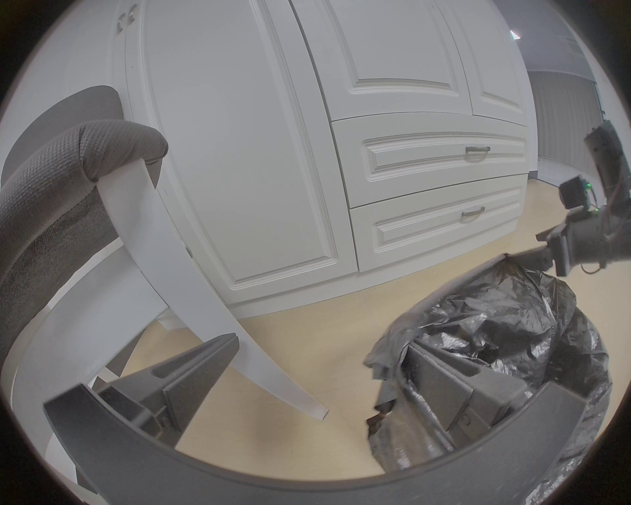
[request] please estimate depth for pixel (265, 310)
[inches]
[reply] Approximately 19.9in.
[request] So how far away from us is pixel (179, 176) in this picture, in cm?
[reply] That's 28.3cm.
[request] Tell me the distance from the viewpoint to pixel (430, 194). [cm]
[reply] That's 35.9cm.
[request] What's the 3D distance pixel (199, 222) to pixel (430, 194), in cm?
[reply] They're about 55.3cm apart.
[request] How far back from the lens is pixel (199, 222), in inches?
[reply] About 13.4in from the camera.
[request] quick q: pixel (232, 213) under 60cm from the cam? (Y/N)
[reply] Y
